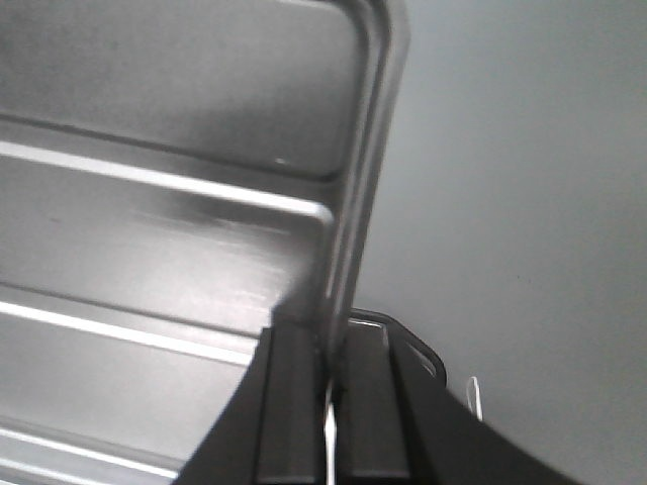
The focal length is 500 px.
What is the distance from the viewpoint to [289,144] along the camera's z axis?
114 millimetres

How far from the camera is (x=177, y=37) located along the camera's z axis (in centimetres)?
11.2

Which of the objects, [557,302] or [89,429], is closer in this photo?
[89,429]

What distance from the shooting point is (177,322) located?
13.7 centimetres

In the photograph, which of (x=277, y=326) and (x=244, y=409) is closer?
(x=244, y=409)

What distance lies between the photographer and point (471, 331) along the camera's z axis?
92.1cm

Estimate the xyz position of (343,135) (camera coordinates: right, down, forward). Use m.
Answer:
(0.005, -0.020, 0.112)

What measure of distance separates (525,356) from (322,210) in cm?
91.5

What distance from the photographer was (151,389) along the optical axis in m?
0.149

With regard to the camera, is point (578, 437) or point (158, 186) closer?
point (158, 186)

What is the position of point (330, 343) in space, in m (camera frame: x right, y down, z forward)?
(0.002, 0.025, 0.105)

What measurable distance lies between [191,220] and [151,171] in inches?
0.61

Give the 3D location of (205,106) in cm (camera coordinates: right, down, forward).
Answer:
(-2.7, -2.7, 11.4)

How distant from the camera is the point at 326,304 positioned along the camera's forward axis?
0.117m

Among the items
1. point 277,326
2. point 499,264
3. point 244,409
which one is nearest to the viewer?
point 244,409

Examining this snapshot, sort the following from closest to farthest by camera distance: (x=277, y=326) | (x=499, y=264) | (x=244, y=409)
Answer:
(x=244, y=409)
(x=277, y=326)
(x=499, y=264)

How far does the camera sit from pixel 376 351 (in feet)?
0.310

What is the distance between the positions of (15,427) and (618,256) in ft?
3.218

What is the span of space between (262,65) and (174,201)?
4.0 centimetres

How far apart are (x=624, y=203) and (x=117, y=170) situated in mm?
985

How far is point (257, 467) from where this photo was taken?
0.222 ft

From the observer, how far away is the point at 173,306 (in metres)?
0.135

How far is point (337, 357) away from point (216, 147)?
0.181 feet
